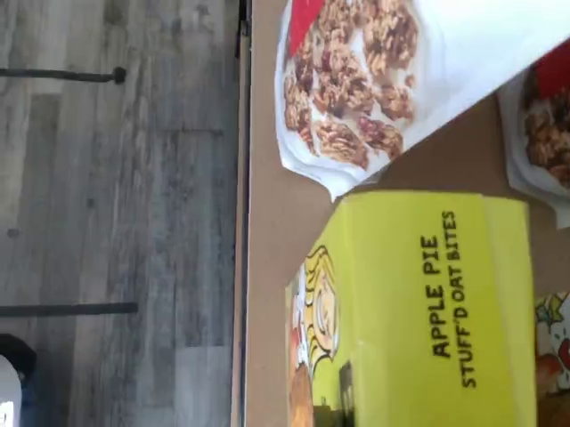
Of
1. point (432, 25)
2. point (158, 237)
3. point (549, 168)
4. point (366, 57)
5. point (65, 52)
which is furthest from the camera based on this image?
point (65, 52)

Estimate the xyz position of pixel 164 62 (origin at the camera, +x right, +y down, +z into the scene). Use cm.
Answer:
(-26.4, -33.0, 111.0)

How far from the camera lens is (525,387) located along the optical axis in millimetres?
121

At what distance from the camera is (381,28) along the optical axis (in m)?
0.187

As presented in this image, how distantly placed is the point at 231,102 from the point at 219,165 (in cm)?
13.9

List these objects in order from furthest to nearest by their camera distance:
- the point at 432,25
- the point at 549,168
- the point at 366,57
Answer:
the point at 549,168
the point at 366,57
the point at 432,25

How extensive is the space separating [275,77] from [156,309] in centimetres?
75.3

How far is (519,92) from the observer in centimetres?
29.7

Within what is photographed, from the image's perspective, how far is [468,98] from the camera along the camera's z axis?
0.167m

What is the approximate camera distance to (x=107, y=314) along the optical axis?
957 mm

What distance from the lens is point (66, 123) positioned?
1050mm

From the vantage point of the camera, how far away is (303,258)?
284 millimetres

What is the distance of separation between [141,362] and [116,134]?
438mm

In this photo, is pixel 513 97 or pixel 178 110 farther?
pixel 178 110

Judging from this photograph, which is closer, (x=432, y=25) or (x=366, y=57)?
(x=432, y=25)

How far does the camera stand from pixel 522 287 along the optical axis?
12.8 centimetres

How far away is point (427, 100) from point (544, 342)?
12.6 cm

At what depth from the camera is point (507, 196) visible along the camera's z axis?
31.0 cm

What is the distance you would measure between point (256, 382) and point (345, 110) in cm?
13.7

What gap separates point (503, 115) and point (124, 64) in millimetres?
950

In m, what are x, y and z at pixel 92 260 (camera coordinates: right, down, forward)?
(-0.364, 0.067, 0.981)

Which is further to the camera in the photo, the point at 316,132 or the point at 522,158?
the point at 522,158

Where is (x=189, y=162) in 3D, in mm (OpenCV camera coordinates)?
(-203, -120, 1054)
